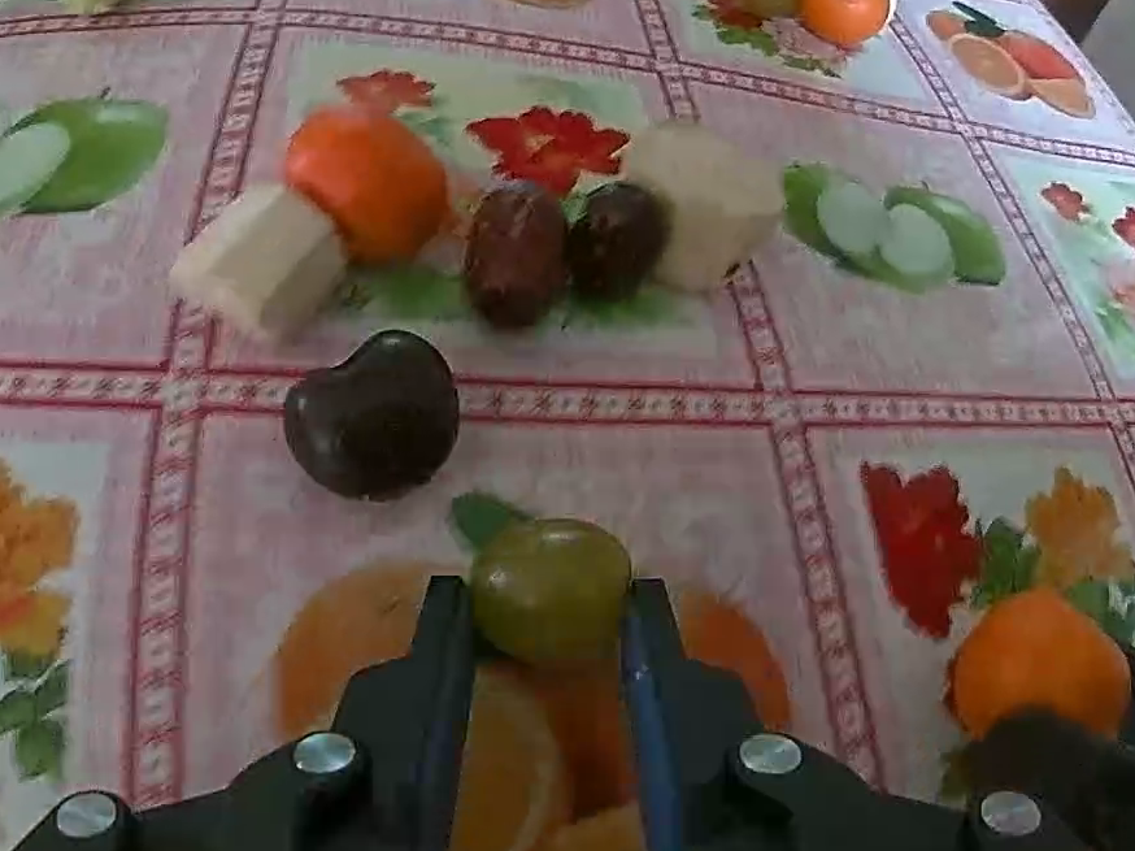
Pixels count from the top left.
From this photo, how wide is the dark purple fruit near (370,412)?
In reality, the dark purple fruit near (370,412) is 29 millimeters wide.
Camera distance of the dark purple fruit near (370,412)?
The z-distance from the camera to the dark purple fruit near (370,412) is 123 millimeters.
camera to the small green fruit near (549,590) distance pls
The depth of the small green fruit near (549,590) is 115 millimeters.
